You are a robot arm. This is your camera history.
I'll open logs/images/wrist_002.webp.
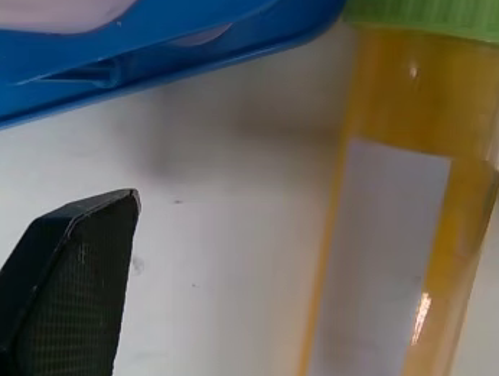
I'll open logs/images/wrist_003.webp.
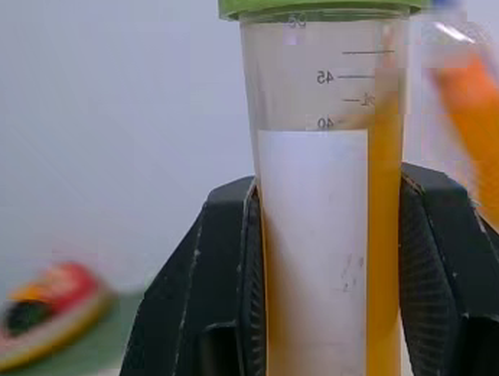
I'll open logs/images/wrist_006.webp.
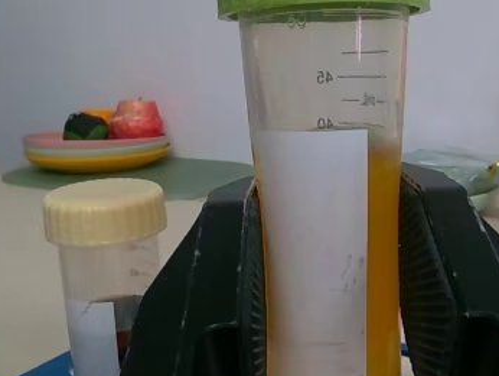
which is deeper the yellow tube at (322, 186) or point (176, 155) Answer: point (176, 155)
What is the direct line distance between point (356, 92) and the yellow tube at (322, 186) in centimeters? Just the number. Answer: 1.4
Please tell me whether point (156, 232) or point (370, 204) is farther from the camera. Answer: point (156, 232)
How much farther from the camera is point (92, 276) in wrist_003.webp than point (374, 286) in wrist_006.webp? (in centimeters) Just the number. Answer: 74.8
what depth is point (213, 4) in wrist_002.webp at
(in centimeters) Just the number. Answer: 8.2
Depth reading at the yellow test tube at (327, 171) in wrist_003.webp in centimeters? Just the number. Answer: 8.2
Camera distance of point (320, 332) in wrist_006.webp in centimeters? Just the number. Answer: 9.0
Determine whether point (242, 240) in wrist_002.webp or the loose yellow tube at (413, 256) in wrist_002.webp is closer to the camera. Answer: loose yellow tube at (413, 256) in wrist_002.webp
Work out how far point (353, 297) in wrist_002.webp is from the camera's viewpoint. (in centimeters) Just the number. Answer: 10.2
